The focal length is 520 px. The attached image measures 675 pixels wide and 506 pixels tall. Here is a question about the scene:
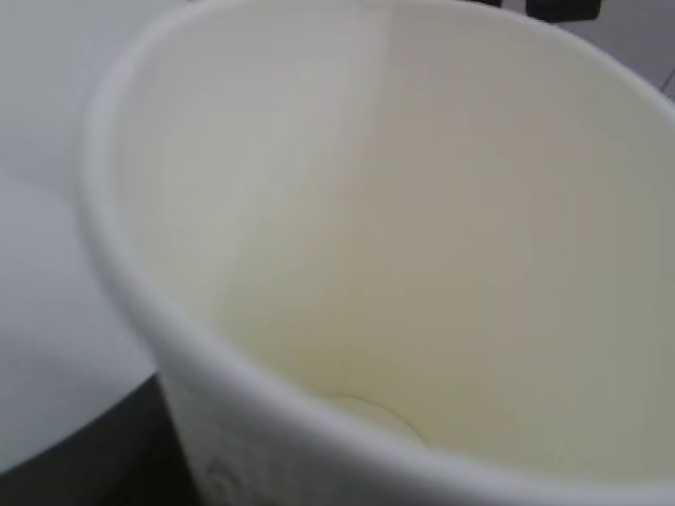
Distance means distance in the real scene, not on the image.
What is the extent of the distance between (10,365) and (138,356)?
0.04 meters

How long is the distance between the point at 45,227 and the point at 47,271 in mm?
25

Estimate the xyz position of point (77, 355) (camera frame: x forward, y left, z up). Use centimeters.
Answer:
(17.1, 8.5, -3.9)

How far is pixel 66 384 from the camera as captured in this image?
0.16m

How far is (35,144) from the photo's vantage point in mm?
245

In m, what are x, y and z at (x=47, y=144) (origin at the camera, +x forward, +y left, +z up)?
(0.247, 0.137, 0.043)

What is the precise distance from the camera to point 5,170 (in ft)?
0.75

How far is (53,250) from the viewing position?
0.20 metres

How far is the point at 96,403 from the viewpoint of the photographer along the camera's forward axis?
160mm

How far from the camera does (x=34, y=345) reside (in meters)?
0.17

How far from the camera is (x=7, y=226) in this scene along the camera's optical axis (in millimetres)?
207

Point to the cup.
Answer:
[400,241]

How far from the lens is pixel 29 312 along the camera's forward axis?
7.06 inches

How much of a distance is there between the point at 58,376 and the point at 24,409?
0.042 feet
